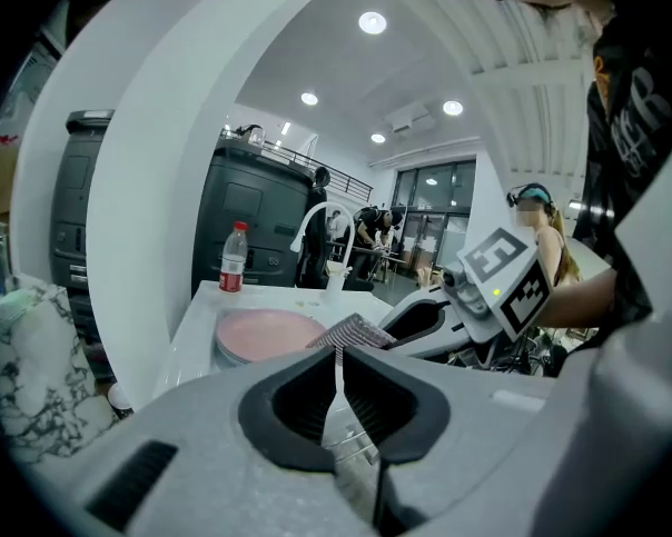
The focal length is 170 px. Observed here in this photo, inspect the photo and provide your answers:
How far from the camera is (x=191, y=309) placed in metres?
0.323

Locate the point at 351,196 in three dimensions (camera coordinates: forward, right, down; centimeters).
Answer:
(603.5, 56.1, -275.2)

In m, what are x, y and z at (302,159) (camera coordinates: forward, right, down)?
(5.010, -1.165, -3.677)

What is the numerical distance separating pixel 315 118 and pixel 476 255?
246.15 inches

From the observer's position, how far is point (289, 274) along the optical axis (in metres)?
0.883

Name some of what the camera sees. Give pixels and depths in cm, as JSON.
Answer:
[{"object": "plate", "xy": [267, 335], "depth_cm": 37.3}, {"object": "scrubber", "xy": [358, 332], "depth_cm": 16.1}]

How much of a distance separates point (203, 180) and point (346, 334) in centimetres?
57.7

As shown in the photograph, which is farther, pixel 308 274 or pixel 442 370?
pixel 308 274

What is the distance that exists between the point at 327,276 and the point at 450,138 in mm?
5476

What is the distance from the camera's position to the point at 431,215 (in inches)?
184.35

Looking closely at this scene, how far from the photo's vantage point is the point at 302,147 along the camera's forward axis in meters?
4.831

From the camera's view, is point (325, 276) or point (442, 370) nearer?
point (442, 370)

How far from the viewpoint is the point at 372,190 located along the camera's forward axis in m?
6.365

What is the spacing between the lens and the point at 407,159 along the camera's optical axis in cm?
488.2

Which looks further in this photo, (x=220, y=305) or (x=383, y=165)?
(x=383, y=165)

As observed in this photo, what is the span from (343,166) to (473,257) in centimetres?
653.7

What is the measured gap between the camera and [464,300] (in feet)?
0.456

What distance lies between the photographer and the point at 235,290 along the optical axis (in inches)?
17.01
